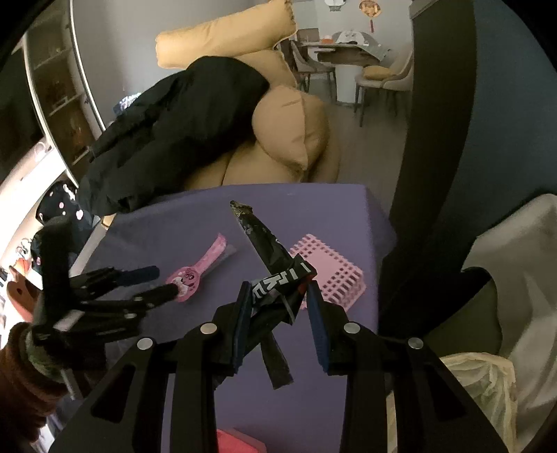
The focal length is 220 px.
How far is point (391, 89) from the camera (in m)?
1.329
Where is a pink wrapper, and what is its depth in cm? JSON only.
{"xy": [195, 275], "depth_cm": 23.5}
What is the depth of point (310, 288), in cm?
11.3
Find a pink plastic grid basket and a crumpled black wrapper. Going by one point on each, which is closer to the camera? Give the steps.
Pink plastic grid basket: pixel (334, 268), depth ~ 18.6 cm
Crumpled black wrapper: pixel (265, 244), depth ~ 14.5 cm
Compare the depths: 14.5 < 18.6
Closer: crumpled black wrapper
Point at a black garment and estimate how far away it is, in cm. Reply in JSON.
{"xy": [174, 132], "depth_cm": 43.8}
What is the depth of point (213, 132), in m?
0.459
